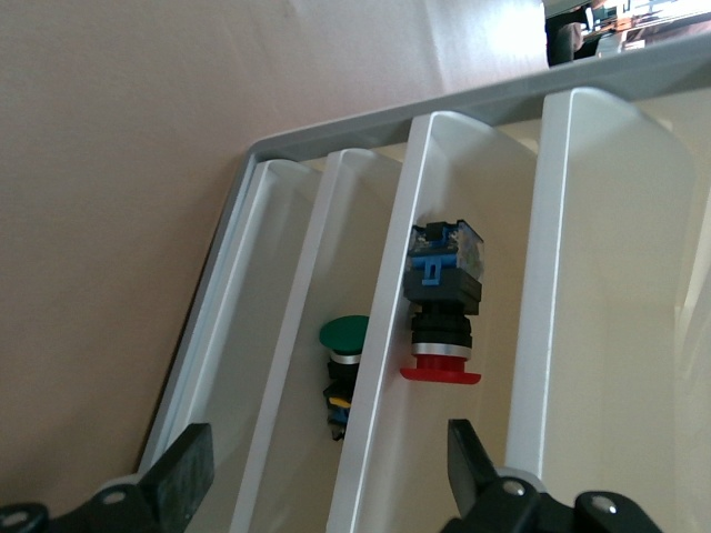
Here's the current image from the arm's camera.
[request] Going 2 inches along the direction the fingers point: short of the green-capped button still? Yes or no?
[reply] yes
[request] wrist camera: gripper needs up or down to point at the green-capped button?
[reply] up
